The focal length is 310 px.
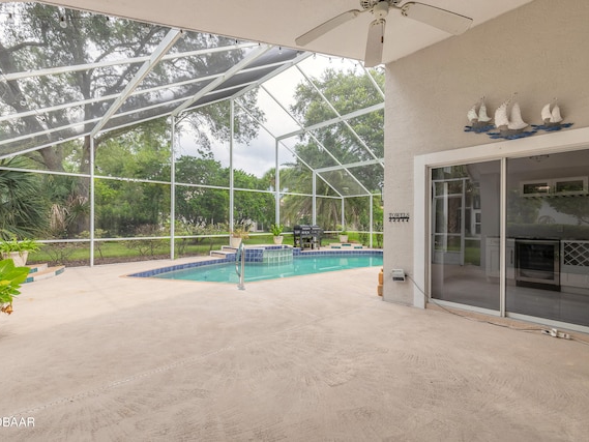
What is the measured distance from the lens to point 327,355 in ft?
9.48

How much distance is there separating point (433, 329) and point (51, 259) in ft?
32.3

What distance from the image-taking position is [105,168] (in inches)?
358

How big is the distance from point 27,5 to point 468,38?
17.3 feet

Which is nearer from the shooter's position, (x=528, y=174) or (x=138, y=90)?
(x=528, y=174)

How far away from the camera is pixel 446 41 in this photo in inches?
172

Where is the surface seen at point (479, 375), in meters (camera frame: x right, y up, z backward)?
(1.51, -1.26, -2.58)

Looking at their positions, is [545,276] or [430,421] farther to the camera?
[545,276]

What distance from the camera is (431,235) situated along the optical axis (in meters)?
4.65

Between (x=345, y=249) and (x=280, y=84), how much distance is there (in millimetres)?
6682

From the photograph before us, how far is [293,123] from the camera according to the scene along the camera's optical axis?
11530 mm

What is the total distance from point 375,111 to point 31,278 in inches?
375

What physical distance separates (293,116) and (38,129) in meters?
7.32

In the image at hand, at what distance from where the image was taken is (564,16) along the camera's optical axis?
3.46 meters

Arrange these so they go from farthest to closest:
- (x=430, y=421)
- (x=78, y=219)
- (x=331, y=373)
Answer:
(x=78, y=219), (x=331, y=373), (x=430, y=421)

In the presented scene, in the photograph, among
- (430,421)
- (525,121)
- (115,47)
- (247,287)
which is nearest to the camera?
(430,421)

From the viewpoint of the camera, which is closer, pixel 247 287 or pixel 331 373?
pixel 331 373

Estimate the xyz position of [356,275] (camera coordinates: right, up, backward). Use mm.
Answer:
(1455, -1294, -7335)

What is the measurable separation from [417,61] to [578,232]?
3.06m

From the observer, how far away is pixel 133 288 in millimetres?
5598

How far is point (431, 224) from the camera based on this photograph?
464 cm

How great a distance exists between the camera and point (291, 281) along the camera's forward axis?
6587 mm

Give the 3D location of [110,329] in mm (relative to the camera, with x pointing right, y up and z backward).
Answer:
(-2099, -1238, -3440)
